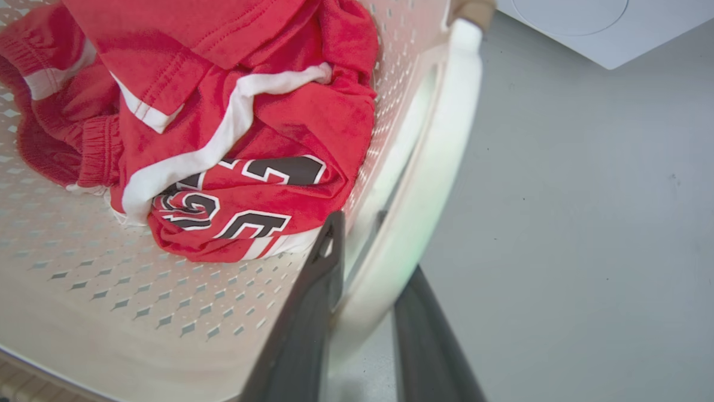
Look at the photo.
distance camera to the spot at column 313, row 173:
8 in
more distant of the spot at column 331, row 67 / the spot at column 559, row 322:
the spot at column 559, row 322
estimated depth of the spot at column 311, row 118:
7 in
depth to the spot at column 126, row 53:
7 in
the spot at column 305, row 32 range from camera:
7 in
point-to-point distance the spot at column 331, row 67–the spot at column 126, row 53:
5 in
